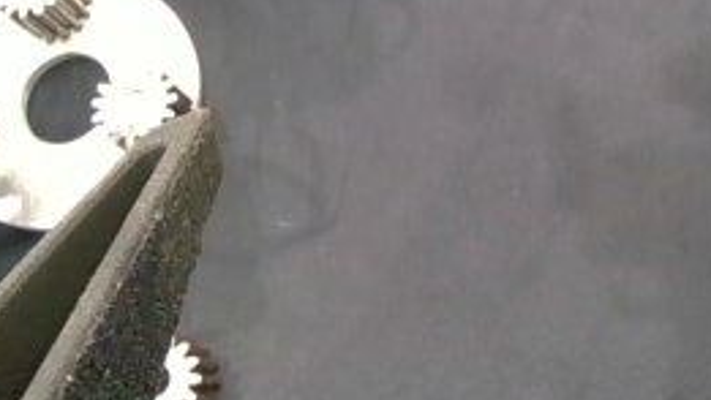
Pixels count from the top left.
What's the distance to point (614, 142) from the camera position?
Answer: From where the picture was taken, point (614, 142) is about 16.4 inches away.
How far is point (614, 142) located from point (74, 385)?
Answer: The estimated distance from point (74, 385) to point (614, 142) is 14.4 inches.
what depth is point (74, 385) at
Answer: The distance from the camera to point (74, 385) is 3.4 inches.
